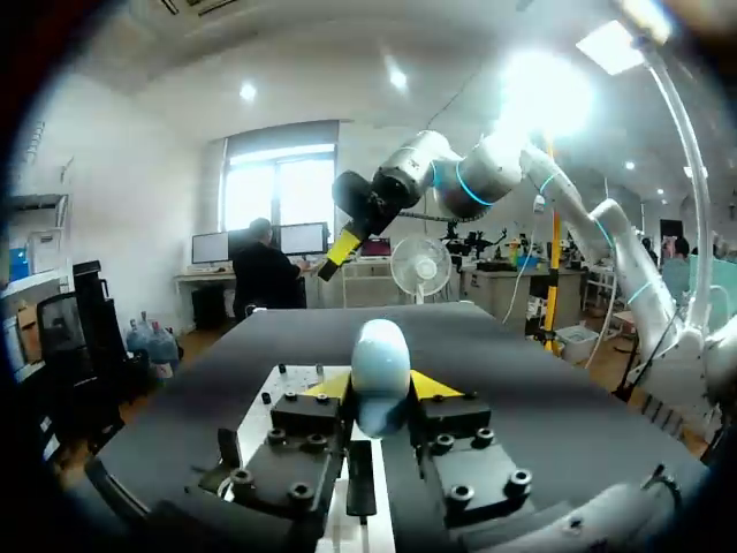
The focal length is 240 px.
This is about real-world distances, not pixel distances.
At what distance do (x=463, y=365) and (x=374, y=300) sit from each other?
213.5cm

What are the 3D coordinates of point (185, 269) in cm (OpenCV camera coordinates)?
(-235.8, -15.6, 226.6)

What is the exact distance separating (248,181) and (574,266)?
12.266 ft

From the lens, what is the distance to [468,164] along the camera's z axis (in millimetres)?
356

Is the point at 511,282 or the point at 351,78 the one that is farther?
the point at 351,78

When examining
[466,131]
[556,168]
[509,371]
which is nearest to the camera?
[509,371]

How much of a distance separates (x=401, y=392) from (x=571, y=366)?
1.260 ft

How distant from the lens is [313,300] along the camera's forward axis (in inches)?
107.64

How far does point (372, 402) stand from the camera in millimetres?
90

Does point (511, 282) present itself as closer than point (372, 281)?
Yes

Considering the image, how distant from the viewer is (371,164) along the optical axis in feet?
8.772

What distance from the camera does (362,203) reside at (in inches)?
13.96

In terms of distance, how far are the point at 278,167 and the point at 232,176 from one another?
2.315 ft

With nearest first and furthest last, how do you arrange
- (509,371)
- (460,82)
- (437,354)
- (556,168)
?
(509,371)
(437,354)
(556,168)
(460,82)

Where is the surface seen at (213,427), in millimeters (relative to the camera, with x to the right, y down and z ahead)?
(-195, 172, 197)

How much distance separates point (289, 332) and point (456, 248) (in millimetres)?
1538

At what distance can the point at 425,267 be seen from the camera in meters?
1.136

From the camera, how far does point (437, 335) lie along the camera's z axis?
491 millimetres

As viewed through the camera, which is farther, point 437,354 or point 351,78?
point 351,78

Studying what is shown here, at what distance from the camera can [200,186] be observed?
2486 mm

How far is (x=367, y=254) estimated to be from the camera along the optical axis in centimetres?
256.4

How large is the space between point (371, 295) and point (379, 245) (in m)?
0.534

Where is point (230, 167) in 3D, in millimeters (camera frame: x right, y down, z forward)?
(-2032, -1563, 2599)
